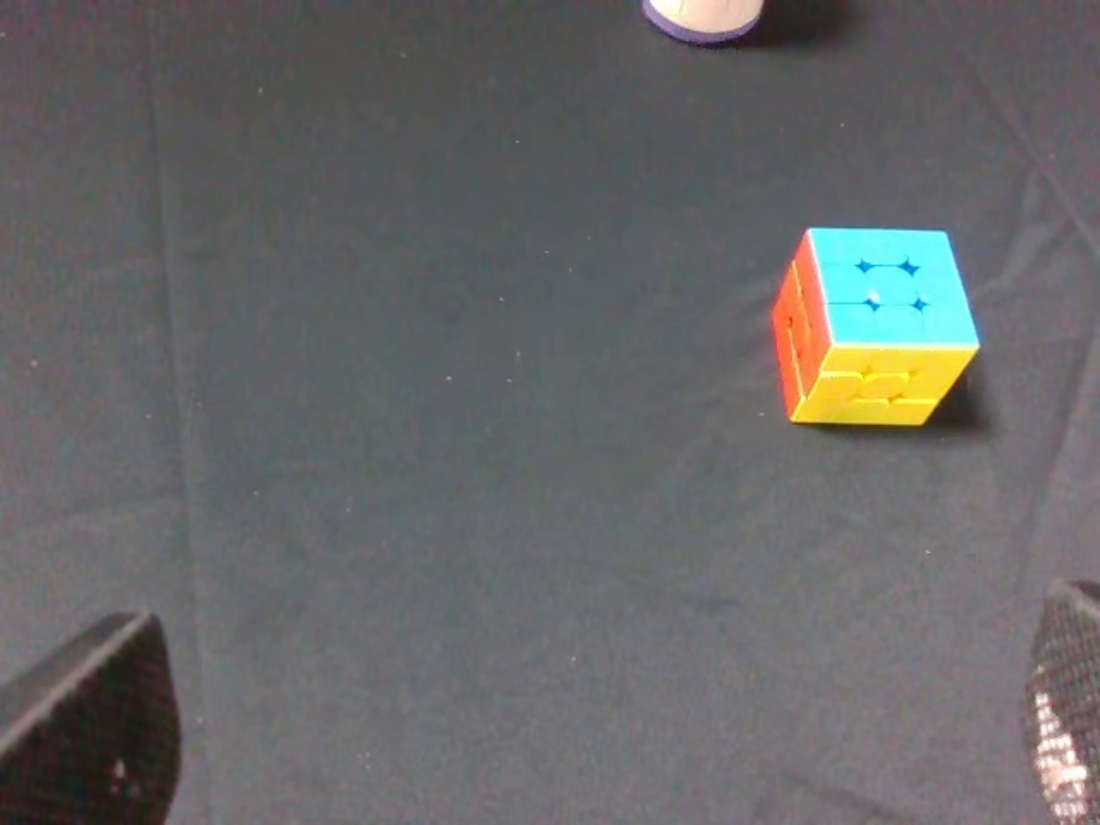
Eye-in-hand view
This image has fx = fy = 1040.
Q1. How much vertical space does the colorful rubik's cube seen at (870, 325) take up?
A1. Approx. 5.5 cm

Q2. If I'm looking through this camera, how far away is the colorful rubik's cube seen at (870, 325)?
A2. Approx. 37.9 cm

